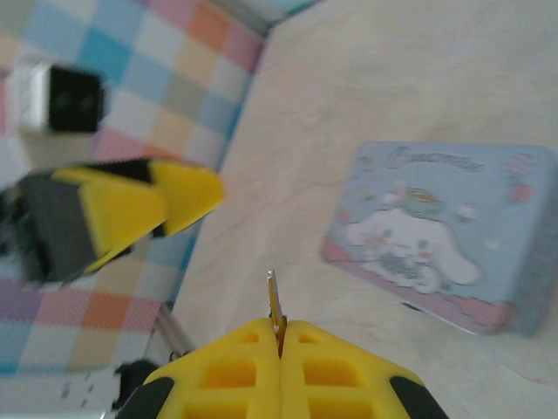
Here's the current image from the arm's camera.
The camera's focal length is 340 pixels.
the point at column 169, row 24 camera range ... 75 cm
est. distance the point at column 30, row 58 to the point at column 52, row 394 ... 58 cm
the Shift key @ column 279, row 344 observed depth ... Can't see any Shift key
